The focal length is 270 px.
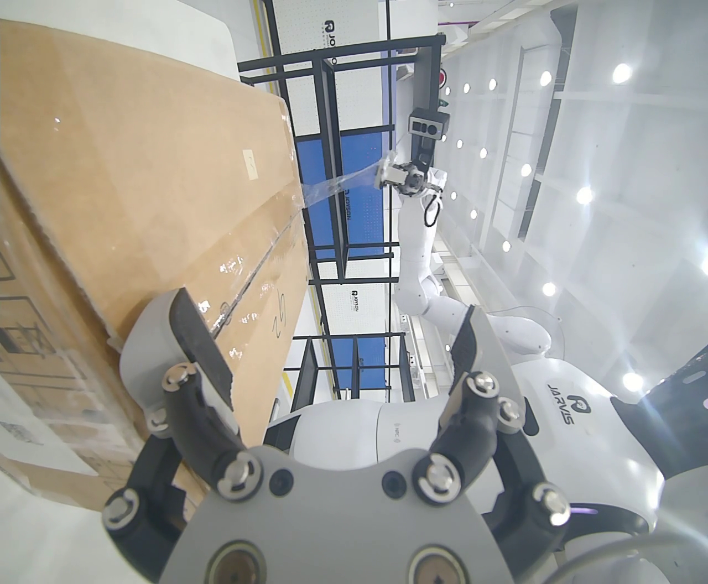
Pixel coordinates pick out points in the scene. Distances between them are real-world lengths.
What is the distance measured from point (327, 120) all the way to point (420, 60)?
0.365 m

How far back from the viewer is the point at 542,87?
11.750 ft

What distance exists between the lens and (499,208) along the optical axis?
4779 mm

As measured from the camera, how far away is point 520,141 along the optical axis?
4137 millimetres

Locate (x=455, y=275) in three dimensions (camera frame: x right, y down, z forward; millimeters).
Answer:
(2420, -446, 5438)

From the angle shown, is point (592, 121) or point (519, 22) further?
point (519, 22)

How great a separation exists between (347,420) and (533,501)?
1.749ft

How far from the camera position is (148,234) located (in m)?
0.093

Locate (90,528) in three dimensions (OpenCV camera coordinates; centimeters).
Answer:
(-22.6, 21.2, 21.2)

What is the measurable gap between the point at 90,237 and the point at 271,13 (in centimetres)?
323.5

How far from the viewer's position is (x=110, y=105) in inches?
3.09

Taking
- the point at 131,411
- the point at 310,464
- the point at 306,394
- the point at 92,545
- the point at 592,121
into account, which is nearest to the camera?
the point at 131,411

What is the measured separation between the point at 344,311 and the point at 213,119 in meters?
3.655

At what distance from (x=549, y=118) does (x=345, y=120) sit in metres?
3.250

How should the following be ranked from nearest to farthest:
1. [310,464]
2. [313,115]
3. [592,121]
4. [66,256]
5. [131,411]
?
1. [66,256]
2. [131,411]
3. [310,464]
4. [313,115]
5. [592,121]

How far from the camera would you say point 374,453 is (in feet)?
1.614

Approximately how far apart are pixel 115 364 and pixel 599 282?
4695 millimetres

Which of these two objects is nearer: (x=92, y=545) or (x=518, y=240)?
(x=92, y=545)

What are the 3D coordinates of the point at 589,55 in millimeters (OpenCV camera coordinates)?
(3153, -3029, 2882)

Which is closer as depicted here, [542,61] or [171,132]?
[171,132]

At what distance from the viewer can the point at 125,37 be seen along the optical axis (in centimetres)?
25.3

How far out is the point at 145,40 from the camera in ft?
0.926

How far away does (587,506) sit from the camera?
12.60 inches
